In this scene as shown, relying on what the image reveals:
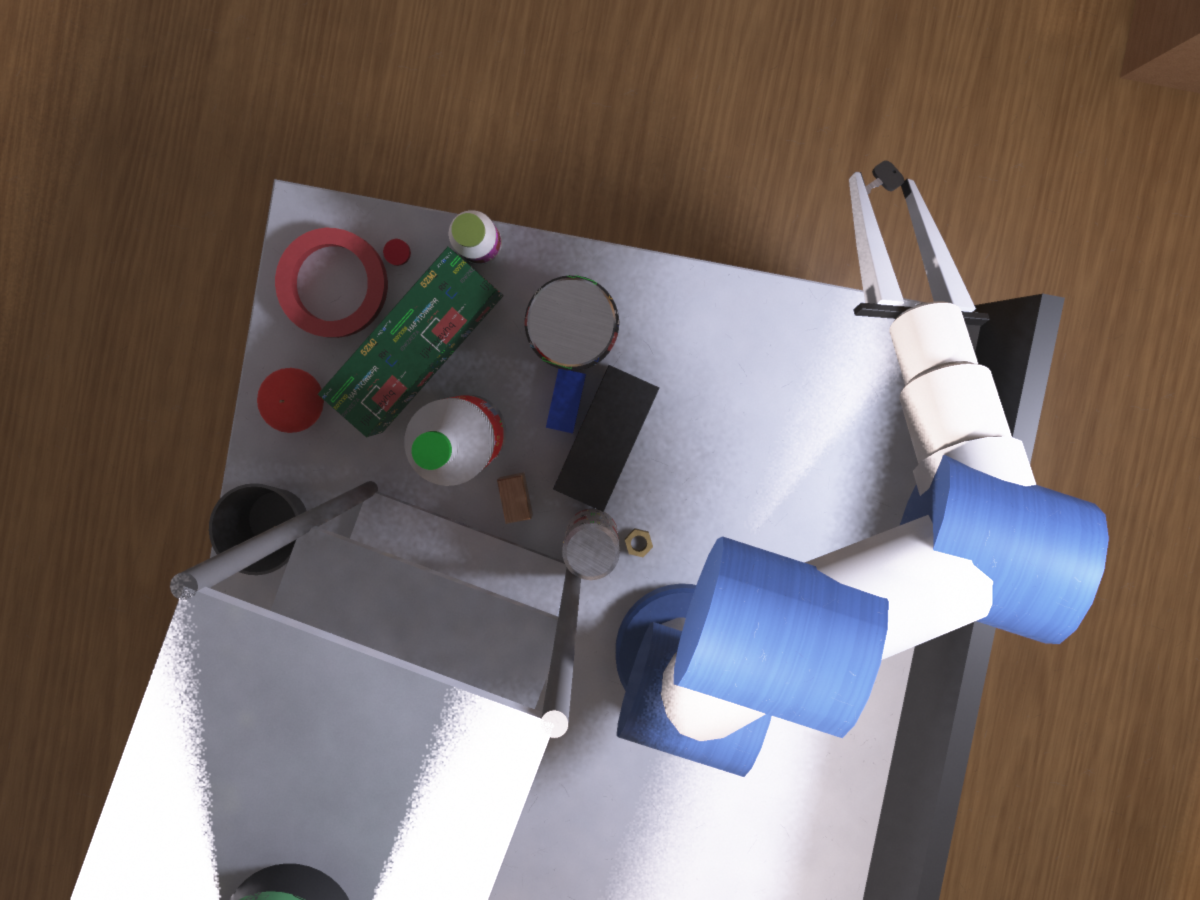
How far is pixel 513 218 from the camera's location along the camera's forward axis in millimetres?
2051

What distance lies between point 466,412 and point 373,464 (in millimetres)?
238

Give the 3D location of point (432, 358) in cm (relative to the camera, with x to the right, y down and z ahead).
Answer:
(-15.7, -8.6, 121.6)

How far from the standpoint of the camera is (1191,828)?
2114mm

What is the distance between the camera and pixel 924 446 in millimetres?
939

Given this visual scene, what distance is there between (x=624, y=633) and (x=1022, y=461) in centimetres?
49.8

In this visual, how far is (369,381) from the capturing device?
1.217m

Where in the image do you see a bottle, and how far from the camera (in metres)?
(475, 237), 1.180 metres

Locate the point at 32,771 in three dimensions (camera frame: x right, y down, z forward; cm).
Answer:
(-92.5, 52.4, 210.8)

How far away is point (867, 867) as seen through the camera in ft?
4.407

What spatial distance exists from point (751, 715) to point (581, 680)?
41.0 cm

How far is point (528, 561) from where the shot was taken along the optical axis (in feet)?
4.290

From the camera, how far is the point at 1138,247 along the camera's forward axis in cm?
205.4

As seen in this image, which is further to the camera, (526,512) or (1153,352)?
(1153,352)

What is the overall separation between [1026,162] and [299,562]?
1478 millimetres

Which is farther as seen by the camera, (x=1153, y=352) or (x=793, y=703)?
(x=1153, y=352)

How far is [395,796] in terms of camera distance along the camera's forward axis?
0.735 metres

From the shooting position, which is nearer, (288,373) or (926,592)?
(926,592)
